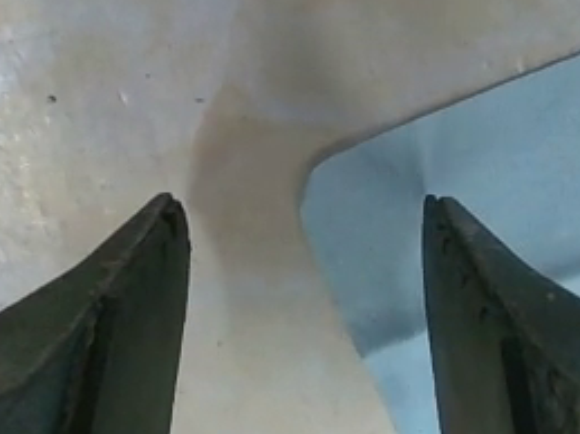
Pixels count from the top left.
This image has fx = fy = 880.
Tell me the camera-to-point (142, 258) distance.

116mm

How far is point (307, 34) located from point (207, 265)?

47mm

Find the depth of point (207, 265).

165mm

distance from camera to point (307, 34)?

146mm

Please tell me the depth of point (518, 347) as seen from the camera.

86mm

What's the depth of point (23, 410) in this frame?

69mm

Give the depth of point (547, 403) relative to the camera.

75mm

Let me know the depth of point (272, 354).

172mm

